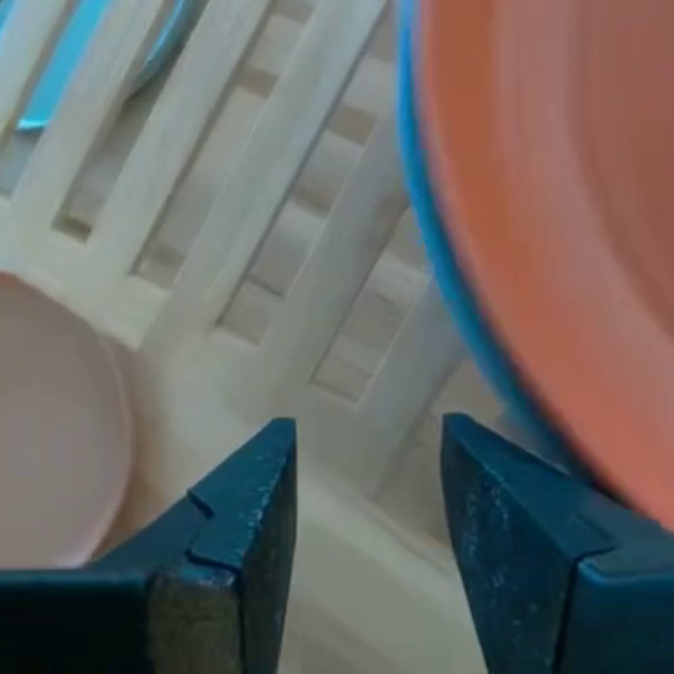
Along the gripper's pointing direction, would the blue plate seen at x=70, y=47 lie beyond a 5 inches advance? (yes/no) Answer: No
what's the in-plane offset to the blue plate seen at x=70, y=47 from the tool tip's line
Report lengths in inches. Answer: 3.2 inches left, 2.9 inches up
